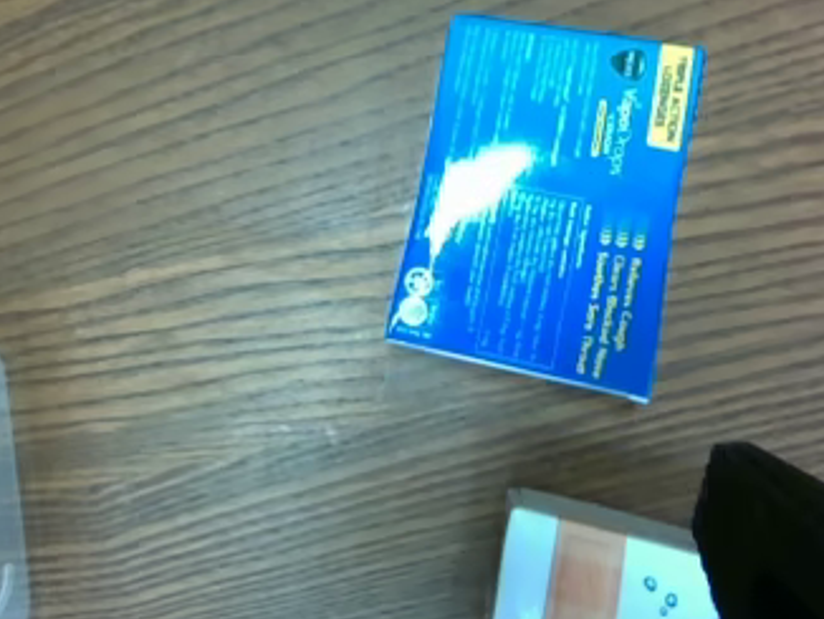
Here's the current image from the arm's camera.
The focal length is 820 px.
Query: Which horizontal direction must the blue box near (552, 210) itself travel to be centred in the picture?
Result: Left
Query: Considering only width, is the blue box near (552, 210) narrow enough to pass between fingers opened to 10 cm? (Y/N)
Result: Y
